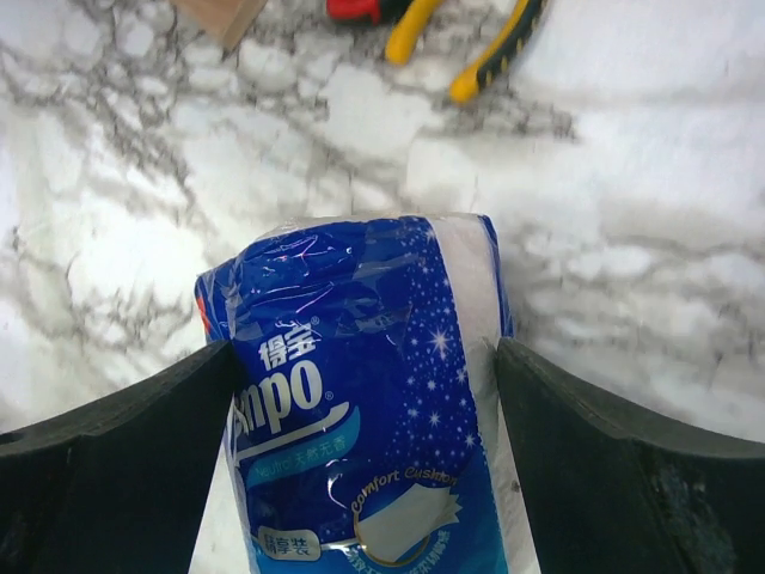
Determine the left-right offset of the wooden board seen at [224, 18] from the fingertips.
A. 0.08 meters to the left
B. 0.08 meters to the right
A
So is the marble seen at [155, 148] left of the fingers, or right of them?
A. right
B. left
B
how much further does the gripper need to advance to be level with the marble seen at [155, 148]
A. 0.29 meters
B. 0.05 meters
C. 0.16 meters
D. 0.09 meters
C
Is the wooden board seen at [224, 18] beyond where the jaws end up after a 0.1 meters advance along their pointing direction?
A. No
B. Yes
B
